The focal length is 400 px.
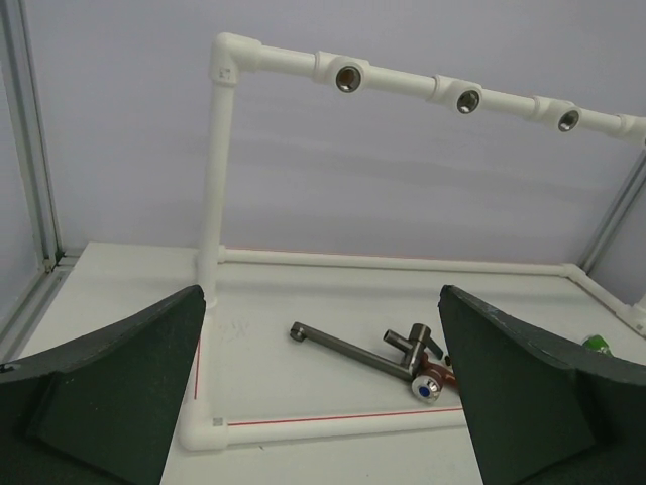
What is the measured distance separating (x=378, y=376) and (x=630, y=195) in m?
0.78

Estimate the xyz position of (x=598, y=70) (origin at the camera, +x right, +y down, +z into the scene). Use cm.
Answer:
(52.3, -34.2, 75.1)

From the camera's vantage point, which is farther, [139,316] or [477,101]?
[477,101]

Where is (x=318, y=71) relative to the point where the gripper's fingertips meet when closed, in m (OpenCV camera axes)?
(-0.006, -0.207, 0.272)

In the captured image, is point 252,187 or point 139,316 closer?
point 139,316

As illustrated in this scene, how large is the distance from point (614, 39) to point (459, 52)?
0.31 m

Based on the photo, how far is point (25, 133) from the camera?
1.975ft

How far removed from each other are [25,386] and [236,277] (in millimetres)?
671

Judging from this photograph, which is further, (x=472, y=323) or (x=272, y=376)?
(x=272, y=376)

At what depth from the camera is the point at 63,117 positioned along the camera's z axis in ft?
2.03

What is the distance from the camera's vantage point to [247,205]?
759 mm

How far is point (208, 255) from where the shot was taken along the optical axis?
0.52 metres

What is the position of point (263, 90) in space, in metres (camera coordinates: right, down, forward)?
(-0.103, -0.263, 0.655)

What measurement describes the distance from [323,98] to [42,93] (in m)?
0.44

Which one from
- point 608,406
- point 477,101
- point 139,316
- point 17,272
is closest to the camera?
point 608,406

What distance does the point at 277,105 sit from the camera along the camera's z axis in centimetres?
67.2

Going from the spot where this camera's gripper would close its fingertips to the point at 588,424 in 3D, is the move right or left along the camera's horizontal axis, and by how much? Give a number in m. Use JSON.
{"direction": "right", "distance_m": 0.047}

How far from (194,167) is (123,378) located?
2.164ft

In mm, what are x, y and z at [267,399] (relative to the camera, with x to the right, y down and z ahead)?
(-74, 194, 508)

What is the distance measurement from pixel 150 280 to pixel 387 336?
40.5cm

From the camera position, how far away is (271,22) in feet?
1.99

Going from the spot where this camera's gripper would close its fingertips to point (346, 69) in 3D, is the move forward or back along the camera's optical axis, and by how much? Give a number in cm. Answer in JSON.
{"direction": "forward", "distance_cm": 27.1}

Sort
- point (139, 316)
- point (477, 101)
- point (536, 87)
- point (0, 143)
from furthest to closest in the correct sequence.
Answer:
point (536, 87) → point (0, 143) → point (477, 101) → point (139, 316)

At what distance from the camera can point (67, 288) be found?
0.62m

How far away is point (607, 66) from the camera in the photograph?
29.53 inches

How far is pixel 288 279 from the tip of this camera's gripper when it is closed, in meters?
0.60

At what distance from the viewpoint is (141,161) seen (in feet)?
2.22
